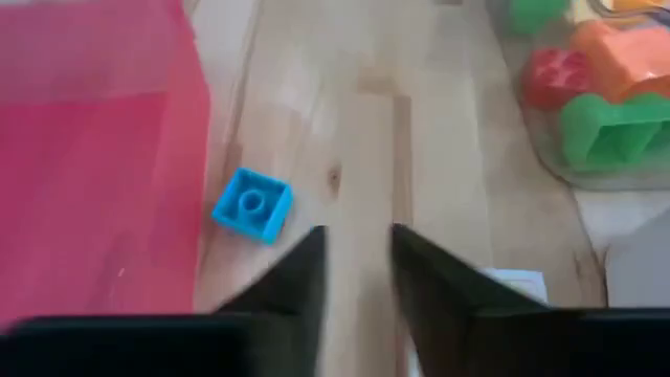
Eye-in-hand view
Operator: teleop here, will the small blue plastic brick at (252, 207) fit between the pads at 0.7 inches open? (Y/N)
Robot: N
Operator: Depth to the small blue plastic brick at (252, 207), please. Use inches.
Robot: 7.5 inches
